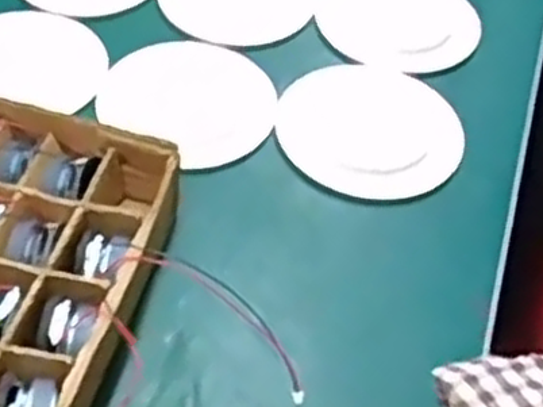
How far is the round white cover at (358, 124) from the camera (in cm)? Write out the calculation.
Opposite edges: (274, 132), (464, 132)
True span ~ 10.8 cm
Span in pixels = 464 - 274 = 190 px
Focal length ~ 900 px
Depth = focal length * true span / span in pixels = 900 * 10.8 / 190 = 51.2 cm
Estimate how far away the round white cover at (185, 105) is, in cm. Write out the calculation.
Opposite edges: (95, 105), (276, 105)
True span ~ 10.7 cm
Span in pixels = 276 - 95 = 181 px
Depth = focal length * true span / span in pixels = 900 * 10.7 / 181 = 53.2 cm
